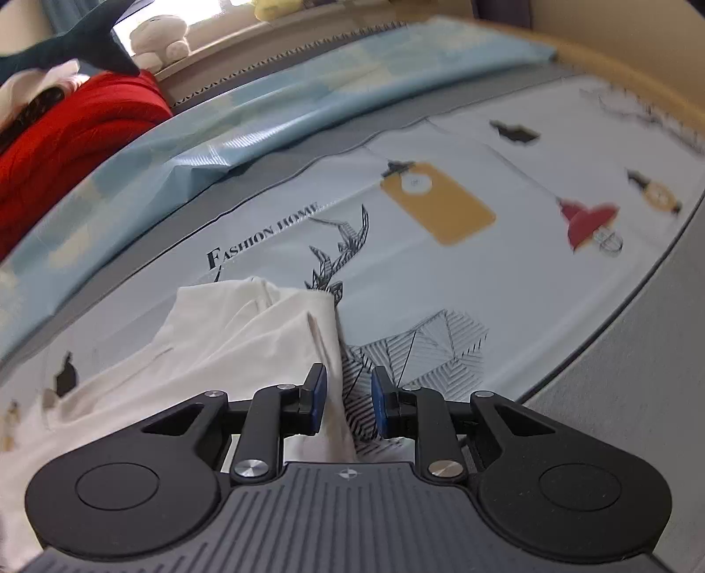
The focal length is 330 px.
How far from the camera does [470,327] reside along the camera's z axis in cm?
20.6

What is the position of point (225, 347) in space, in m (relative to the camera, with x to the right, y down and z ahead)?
(-0.081, 0.034, 0.203)

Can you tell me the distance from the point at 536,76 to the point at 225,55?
89.6 cm

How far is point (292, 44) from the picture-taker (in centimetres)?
84.7

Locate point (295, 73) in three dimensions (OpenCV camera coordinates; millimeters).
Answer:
(-108, -438, 540)

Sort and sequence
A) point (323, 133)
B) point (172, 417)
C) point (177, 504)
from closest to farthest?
point (177, 504), point (172, 417), point (323, 133)

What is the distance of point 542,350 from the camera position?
0.183 metres

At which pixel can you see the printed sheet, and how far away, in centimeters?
[484, 282], 22.3 centimeters

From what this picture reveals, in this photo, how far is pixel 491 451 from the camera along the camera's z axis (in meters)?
0.066

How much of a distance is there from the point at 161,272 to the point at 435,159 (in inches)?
12.75

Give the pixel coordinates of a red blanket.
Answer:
(65, 145)

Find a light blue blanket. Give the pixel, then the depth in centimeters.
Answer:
(229, 132), 46.5 centimeters

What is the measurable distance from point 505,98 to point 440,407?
1.628 ft

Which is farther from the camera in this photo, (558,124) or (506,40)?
(506,40)

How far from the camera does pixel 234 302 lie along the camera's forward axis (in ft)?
0.817

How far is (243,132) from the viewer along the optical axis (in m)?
0.454

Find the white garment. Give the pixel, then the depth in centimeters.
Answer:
[229, 343], 20.3 centimeters

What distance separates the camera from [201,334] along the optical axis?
0.237 metres

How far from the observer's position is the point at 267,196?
353 mm

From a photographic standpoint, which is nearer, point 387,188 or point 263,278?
point 263,278

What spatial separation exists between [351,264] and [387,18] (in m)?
1.158
